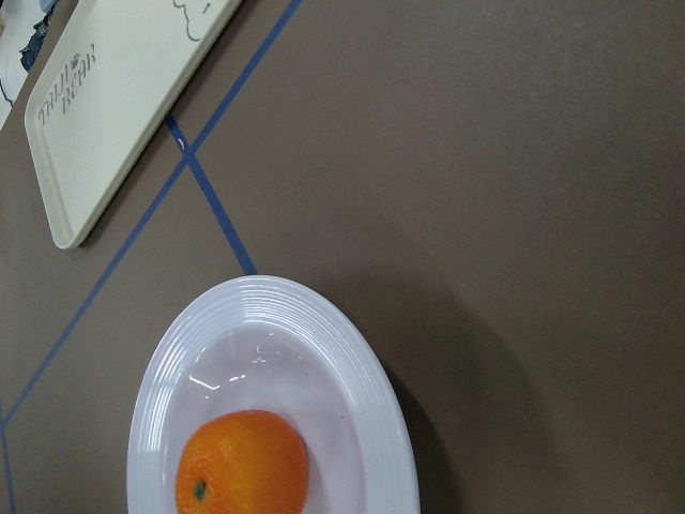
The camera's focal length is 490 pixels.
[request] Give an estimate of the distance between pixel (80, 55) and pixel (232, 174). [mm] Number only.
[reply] 343
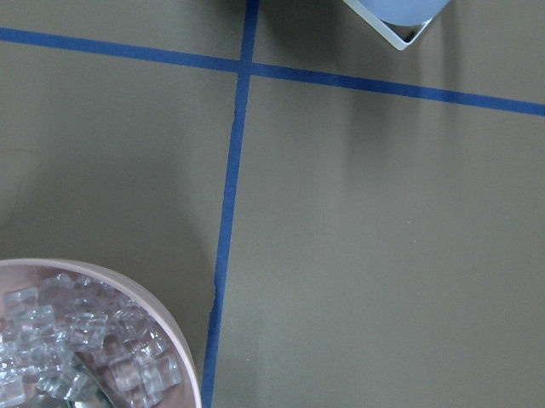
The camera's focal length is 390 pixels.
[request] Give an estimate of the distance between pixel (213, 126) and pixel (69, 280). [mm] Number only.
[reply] 161
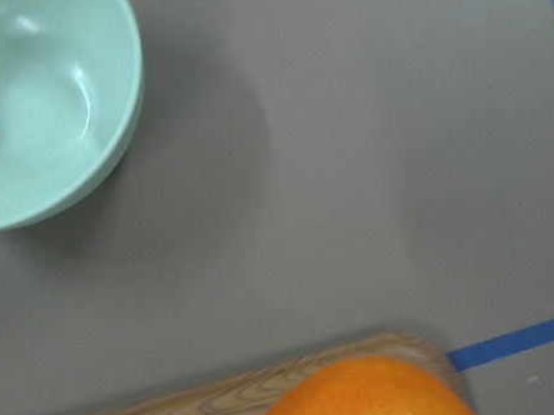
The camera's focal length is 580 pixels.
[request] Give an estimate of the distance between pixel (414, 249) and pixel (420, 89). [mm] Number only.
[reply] 85
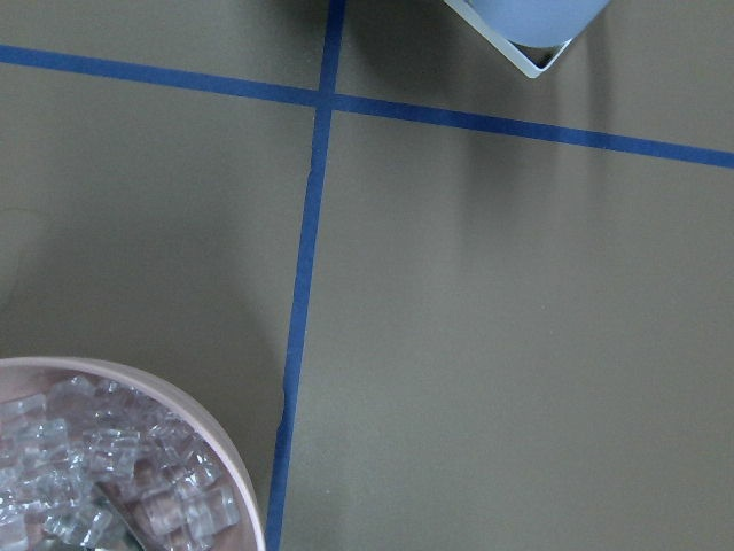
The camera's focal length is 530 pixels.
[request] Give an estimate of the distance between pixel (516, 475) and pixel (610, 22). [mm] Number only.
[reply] 300
